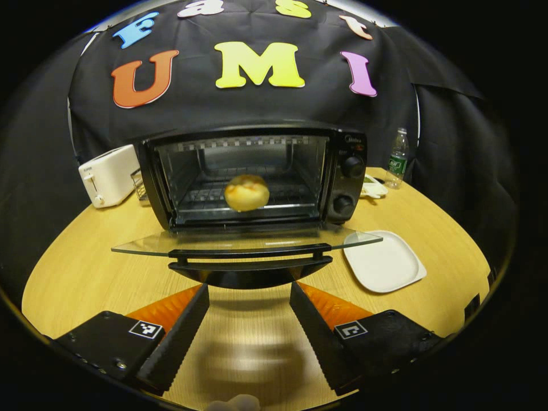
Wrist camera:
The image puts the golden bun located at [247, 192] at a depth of 0.24m.
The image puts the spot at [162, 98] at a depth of 0.43m.
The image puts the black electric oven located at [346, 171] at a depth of 0.23m.
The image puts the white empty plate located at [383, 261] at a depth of 0.24m.
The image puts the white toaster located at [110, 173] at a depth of 0.30m.
